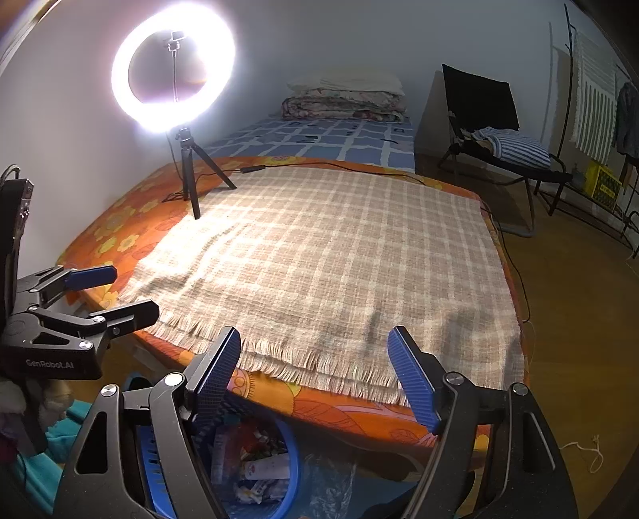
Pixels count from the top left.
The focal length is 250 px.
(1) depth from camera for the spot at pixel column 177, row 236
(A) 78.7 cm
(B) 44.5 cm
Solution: (B)
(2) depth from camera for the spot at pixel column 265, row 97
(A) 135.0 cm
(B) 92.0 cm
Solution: (A)
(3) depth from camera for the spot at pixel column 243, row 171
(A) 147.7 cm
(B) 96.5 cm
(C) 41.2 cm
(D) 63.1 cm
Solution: (D)
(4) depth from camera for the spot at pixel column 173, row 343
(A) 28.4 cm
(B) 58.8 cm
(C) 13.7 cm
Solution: (A)
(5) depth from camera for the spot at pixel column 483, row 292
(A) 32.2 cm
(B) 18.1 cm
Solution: (A)
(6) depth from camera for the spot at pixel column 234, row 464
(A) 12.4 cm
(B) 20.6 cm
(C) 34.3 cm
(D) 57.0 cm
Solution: (C)
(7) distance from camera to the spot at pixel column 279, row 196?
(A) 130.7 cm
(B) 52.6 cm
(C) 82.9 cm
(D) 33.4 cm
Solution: (B)
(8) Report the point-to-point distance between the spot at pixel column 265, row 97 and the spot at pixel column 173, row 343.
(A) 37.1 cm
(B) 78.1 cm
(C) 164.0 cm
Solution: (C)
